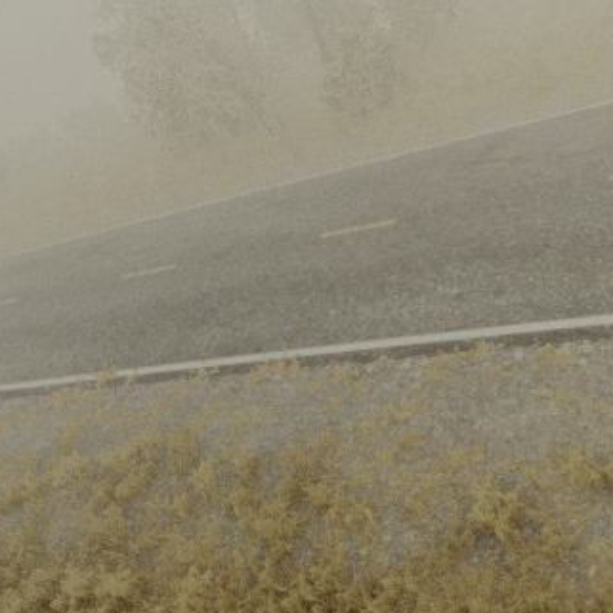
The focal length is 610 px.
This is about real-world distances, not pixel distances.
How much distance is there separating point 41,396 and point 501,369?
9.78m

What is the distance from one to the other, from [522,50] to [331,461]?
15.4 metres

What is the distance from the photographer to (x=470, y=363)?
9.11 metres

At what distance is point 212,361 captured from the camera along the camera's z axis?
38.1 feet

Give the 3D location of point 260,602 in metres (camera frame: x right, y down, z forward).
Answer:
(-0.54, 3.47, 7.55)

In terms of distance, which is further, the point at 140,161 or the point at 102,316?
the point at 140,161

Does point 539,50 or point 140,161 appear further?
point 140,161

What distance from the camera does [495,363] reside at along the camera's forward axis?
892 cm

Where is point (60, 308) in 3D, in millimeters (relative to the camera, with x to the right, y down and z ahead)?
(-6485, -13, 16215)

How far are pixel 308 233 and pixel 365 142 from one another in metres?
5.18

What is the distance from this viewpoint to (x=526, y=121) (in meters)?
14.3

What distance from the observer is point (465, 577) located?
6.87m

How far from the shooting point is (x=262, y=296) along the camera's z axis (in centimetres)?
1256

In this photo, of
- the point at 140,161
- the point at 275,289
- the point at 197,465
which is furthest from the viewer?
the point at 140,161

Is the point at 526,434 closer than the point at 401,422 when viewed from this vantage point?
Yes

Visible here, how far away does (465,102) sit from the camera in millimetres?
16604

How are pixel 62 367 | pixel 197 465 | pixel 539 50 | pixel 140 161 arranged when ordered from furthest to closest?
pixel 140 161, pixel 539 50, pixel 62 367, pixel 197 465

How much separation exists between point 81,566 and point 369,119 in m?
14.7

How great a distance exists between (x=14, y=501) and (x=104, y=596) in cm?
328

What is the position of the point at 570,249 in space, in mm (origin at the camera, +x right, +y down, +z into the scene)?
(4287, -964, 9849)

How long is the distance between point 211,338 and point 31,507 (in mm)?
4186
